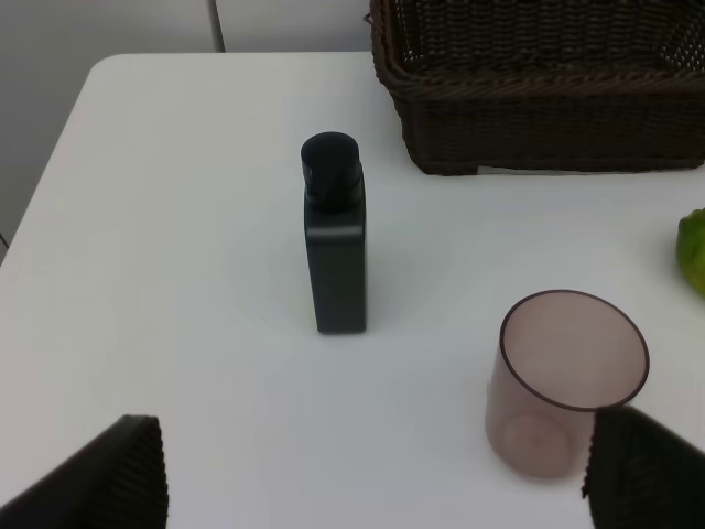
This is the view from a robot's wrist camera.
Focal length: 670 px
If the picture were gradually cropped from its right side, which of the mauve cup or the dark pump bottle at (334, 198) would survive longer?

the dark pump bottle

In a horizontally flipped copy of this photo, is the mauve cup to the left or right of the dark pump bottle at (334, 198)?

left

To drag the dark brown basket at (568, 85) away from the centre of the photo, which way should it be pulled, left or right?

right

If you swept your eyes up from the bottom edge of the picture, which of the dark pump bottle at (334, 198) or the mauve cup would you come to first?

the mauve cup

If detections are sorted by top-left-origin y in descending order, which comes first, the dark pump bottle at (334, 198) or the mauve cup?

the mauve cup

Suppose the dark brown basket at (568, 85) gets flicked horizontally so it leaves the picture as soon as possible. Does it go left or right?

right

